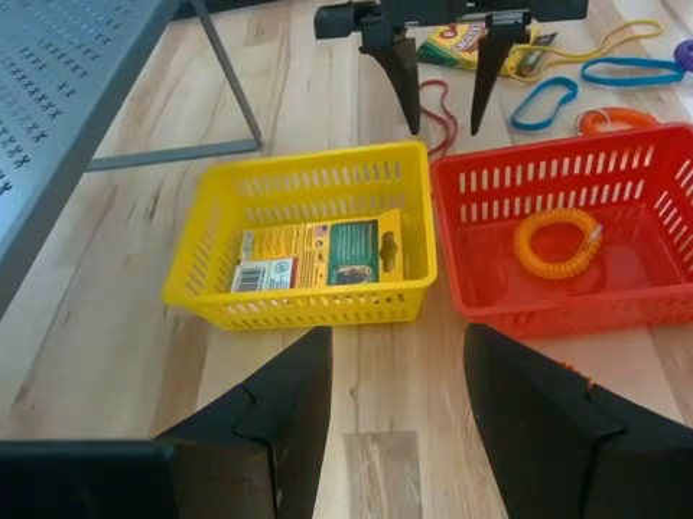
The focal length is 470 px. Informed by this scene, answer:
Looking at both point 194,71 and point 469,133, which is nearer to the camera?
point 469,133

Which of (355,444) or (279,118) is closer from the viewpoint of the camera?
(355,444)

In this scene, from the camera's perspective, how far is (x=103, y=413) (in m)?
0.292

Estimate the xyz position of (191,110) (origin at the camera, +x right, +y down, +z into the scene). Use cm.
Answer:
(-16.0, -15.5, 48.9)

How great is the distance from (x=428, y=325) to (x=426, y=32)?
347 mm

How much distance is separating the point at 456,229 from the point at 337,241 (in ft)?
0.268

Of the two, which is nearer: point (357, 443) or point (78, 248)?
point (357, 443)

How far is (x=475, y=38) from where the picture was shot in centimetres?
44.4

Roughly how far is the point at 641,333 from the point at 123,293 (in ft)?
1.128

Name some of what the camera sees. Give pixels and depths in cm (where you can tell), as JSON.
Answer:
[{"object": "orange coil ring", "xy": [558, 241]}, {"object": "yellow tray", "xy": [308, 182], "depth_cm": 32.4}, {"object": "card packet", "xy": [314, 255], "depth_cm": 31.5}]

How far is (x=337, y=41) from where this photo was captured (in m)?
0.517

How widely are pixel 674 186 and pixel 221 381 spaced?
0.977 feet

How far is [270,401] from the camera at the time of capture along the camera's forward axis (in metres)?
0.068

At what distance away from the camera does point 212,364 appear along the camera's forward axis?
298 millimetres

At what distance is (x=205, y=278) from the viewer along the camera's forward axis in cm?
29.9

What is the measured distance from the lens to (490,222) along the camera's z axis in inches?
12.37

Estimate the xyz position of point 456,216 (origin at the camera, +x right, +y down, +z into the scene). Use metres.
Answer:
(0.074, -0.029, 0.312)

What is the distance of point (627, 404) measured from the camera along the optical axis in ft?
0.217
